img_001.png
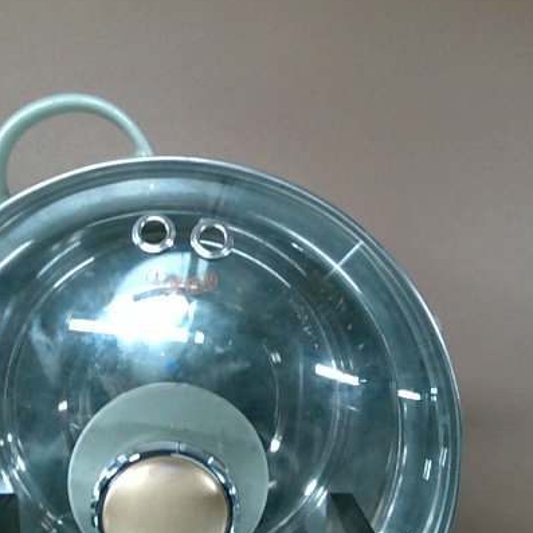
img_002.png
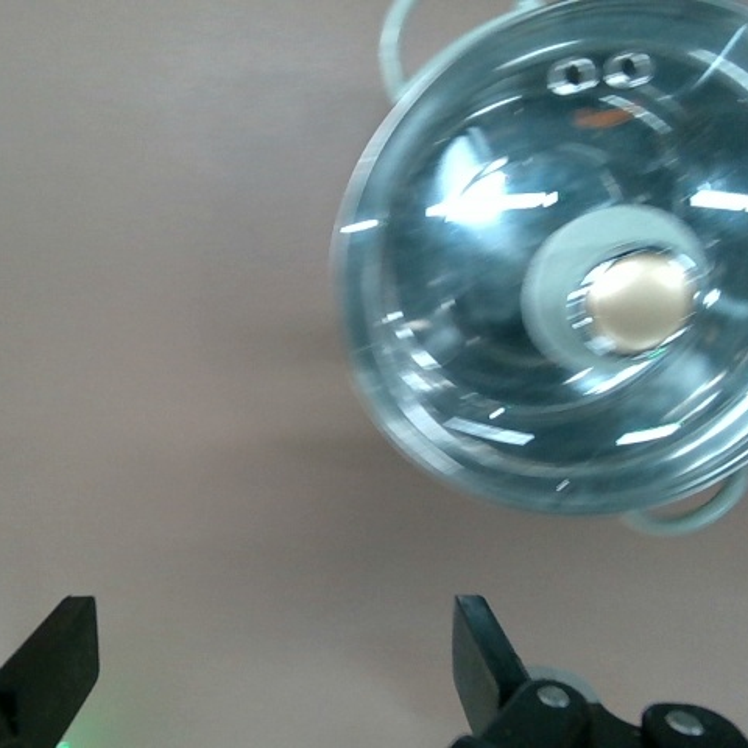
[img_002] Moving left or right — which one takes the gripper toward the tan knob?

Right

